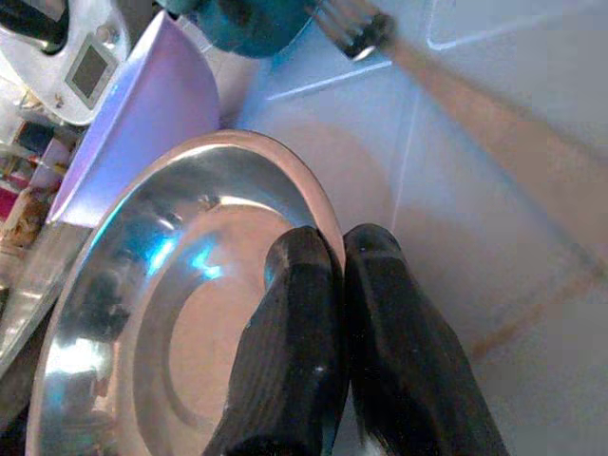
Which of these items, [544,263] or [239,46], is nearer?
[544,263]

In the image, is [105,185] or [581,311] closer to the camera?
[581,311]

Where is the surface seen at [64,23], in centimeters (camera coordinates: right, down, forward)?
(-27.3, -23.0, 43.2)

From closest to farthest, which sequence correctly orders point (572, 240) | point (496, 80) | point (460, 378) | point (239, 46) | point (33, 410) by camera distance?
1. point (460, 378)
2. point (572, 240)
3. point (496, 80)
4. point (33, 410)
5. point (239, 46)

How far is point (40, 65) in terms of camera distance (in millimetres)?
460

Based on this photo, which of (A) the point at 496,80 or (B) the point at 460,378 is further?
(A) the point at 496,80

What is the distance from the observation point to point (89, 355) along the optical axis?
0.546ft

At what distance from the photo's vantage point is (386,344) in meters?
0.061

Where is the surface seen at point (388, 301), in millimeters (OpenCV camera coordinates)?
(15, 13, 66)

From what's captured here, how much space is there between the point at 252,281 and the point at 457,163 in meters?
0.084

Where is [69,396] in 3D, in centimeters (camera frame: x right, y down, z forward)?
(-9.6, 7.1, 15.6)

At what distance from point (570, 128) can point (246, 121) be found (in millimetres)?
170

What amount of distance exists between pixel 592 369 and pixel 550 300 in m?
0.014

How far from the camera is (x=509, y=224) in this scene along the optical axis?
92 mm

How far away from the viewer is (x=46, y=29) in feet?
1.394

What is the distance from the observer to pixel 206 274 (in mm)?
166

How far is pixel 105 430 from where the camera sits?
0.154m

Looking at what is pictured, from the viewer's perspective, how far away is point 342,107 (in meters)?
0.155

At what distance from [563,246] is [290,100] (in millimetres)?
142

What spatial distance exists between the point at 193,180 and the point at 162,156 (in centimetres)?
1.6

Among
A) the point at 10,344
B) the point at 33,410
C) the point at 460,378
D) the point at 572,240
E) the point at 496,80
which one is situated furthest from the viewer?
the point at 10,344

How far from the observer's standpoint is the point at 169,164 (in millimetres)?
156
